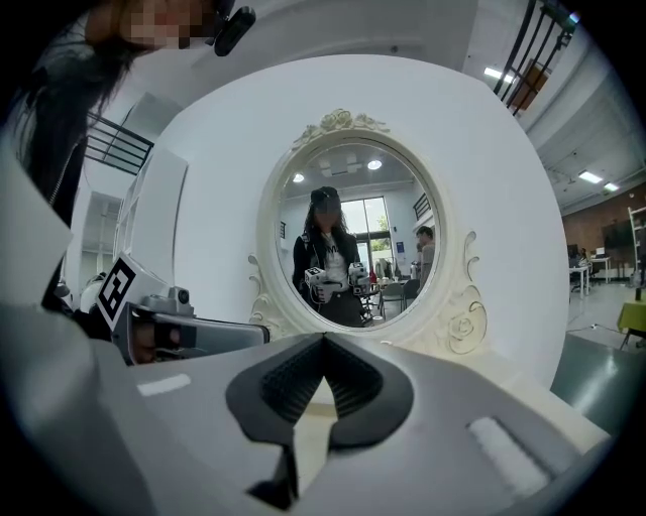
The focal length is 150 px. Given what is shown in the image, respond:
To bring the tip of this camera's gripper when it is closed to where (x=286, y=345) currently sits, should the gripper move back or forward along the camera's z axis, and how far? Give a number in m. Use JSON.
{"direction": "back", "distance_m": 0.023}

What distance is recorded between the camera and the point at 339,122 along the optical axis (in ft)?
1.23

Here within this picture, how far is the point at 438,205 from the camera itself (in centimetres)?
31.6

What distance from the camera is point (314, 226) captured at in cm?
44.2

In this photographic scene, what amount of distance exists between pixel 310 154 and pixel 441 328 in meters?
0.60

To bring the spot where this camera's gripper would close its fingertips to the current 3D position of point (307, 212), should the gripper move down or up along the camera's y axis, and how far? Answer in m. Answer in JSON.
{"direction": "up", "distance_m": 0.186}

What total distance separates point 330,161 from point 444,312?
20.45 inches

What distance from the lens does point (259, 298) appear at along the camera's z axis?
0.41m

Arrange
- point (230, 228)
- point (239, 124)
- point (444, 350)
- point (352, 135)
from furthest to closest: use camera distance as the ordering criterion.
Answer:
point (239, 124) → point (230, 228) → point (352, 135) → point (444, 350)

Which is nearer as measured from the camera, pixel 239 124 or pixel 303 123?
pixel 303 123

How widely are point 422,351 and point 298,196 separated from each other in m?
0.54

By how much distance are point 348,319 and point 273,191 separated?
0.42 m

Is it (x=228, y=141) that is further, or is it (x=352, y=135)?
(x=228, y=141)

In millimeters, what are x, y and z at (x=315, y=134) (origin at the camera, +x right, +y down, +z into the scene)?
(-23, -377, 396)

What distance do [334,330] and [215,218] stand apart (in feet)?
2.02

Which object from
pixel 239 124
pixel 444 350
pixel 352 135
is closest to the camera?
pixel 444 350

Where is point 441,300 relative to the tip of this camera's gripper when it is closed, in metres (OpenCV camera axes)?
(0.276, 0.048, 0.182)

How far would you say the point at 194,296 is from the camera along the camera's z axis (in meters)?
0.58

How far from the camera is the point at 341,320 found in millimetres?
387

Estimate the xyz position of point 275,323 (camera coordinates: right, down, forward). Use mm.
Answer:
(-132, 184, 392)

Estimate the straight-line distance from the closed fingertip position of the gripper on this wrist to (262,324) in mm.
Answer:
363

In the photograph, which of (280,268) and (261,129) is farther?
(261,129)

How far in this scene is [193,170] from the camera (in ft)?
2.28

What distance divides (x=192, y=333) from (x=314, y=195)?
0.44 metres

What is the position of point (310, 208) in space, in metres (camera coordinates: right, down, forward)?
(-0.037, -0.146, 0.444)

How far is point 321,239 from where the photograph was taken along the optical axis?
1.430 feet

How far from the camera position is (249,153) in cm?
51.6
